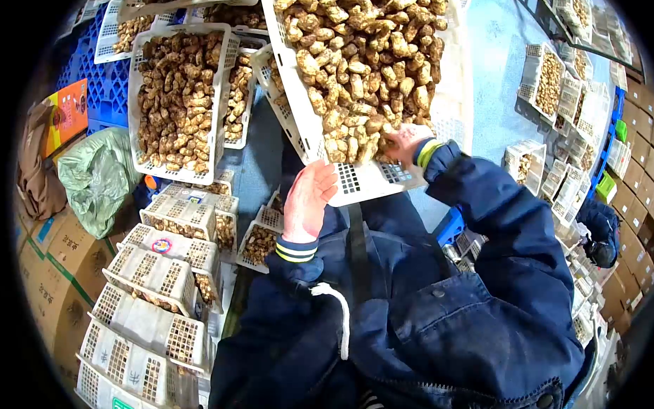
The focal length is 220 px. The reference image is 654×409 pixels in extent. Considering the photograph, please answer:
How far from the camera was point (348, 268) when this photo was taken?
404 millimetres

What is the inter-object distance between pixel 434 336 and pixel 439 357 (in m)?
0.024

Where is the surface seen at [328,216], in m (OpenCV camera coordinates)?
(0.005, 0.032, 0.592)

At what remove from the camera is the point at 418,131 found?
1.302 ft

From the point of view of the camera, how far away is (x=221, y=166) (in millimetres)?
1080

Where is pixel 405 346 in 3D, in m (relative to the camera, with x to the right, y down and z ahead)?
(0.072, 0.136, 0.165)

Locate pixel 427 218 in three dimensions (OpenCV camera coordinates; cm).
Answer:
(71.7, 10.2, 142.9)

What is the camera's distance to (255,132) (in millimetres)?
1013

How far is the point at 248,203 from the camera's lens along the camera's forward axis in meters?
1.185

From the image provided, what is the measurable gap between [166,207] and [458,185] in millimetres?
968

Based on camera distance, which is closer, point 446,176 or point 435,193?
point 446,176

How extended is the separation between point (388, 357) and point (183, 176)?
2.312 ft

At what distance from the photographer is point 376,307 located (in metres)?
0.214

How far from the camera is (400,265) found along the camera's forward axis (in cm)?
38.8

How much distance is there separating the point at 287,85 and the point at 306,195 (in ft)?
0.641

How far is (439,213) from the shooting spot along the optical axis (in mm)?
1398

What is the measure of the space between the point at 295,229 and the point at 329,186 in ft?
0.348

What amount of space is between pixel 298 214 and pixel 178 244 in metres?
0.628

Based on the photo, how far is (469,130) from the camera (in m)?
0.375
